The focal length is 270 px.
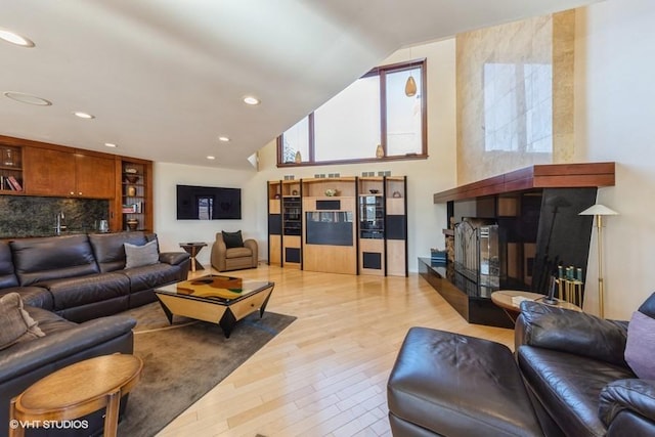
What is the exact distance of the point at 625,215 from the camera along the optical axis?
2090mm

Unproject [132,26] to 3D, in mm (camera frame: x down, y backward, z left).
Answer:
(-1154, -1627, 1169)

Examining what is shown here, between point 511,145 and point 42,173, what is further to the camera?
point 42,173

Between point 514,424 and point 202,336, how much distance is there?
2551mm

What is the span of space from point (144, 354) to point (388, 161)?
4.98 metres

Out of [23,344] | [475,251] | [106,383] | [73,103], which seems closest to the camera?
[106,383]

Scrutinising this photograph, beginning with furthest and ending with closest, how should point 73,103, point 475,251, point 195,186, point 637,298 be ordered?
point 195,186
point 475,251
point 73,103
point 637,298

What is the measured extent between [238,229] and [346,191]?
286cm

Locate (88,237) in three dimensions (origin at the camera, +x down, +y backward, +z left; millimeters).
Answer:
(268, -3734, 3290)

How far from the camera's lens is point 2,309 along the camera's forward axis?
1390 millimetres

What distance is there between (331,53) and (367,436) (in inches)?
96.8

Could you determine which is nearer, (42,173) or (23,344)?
(23,344)

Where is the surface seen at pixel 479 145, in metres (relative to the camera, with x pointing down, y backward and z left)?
(-1.09, -4.06, -2.28)

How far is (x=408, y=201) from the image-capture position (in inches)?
218

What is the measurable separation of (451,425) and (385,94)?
5.82m

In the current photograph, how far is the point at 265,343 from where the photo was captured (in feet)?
8.25

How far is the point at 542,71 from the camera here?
106 inches

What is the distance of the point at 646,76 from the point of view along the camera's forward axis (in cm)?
190

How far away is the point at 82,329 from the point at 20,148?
4593 millimetres

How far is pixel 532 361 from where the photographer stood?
4.72 feet

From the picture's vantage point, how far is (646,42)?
1.90 m

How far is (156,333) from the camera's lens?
271 cm
